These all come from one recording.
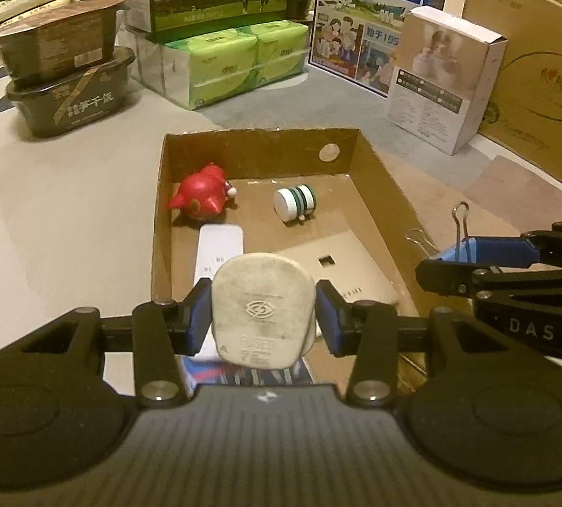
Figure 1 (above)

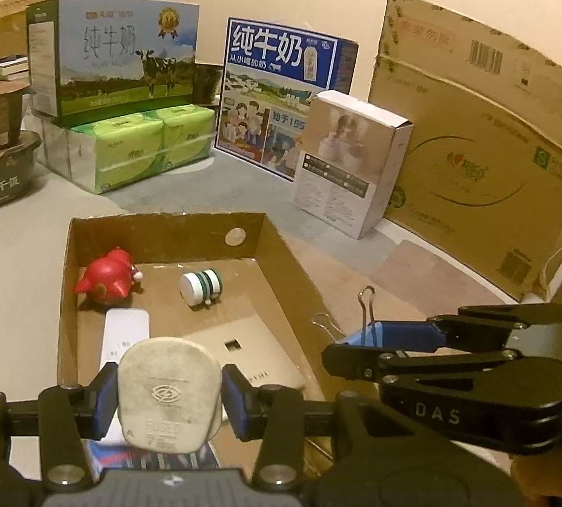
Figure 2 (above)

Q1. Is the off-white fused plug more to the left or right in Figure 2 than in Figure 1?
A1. left

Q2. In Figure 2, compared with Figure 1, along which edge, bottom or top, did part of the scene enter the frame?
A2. top

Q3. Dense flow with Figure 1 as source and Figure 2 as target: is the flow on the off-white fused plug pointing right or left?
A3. left

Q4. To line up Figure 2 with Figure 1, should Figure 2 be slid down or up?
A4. up

